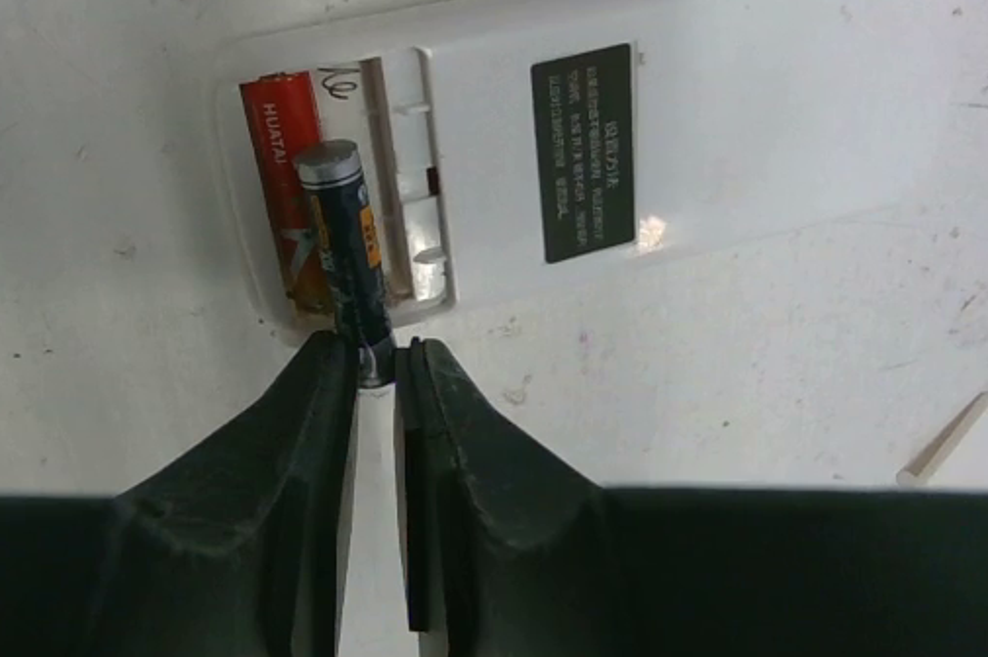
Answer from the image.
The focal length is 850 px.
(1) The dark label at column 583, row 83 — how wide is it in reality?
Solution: roughly 1.6 centimetres
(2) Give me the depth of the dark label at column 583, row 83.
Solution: roughly 13.6 centimetres
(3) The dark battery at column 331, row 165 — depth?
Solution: roughly 12.6 centimetres
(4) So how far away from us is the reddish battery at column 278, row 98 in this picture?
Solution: roughly 12.9 centimetres
